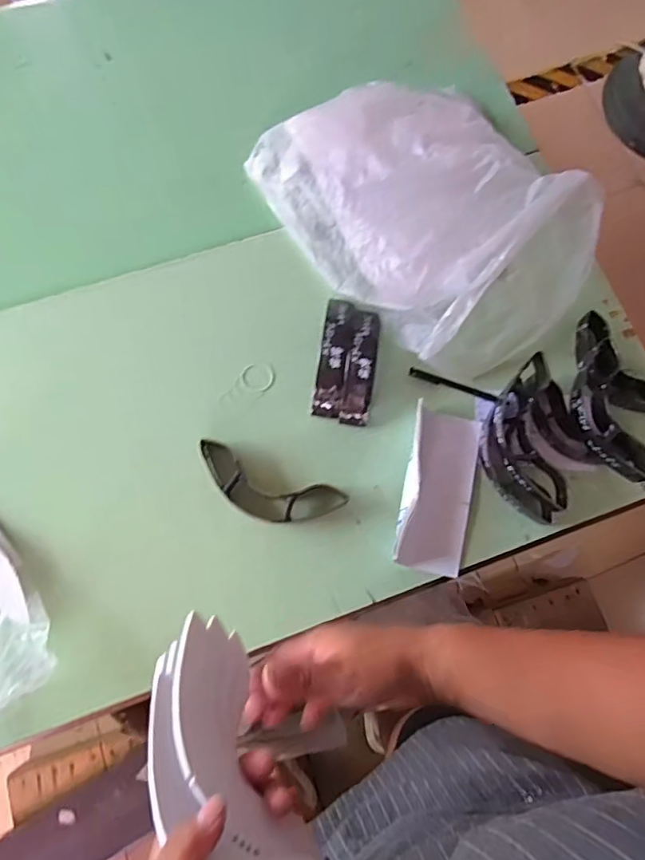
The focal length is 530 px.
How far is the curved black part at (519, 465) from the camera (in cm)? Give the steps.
Edges: (493, 404), (551, 523)
Real size ≈ 16.6 cm
Size in the image = sqrt((551 - 493)^2 + (523 - 404)^2) = 132 px
Depth = focal length * real size / size in the image = 530 * 16.6 / 132 = 66.7 cm
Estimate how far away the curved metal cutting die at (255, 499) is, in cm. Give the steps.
Edges: (199, 444), (348, 502)
Real size ≈ 20.0 cm
Size in the image = sqrt((348 - 199)^2 + (502 - 444)^2) = 160 px
Depth = focal length * real size / size in the image = 530 * 20.0 / 160 = 66.2 cm
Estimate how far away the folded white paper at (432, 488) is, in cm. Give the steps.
Edges: (450, 415), (422, 572)
Real size ≈ 20.0 cm
Size in the image = sqrt((450 - 422)^2 + (572 - 415)^2) = 159 px
Depth = focal length * real size / size in the image = 530 * 20.0 / 159 = 66.7 cm
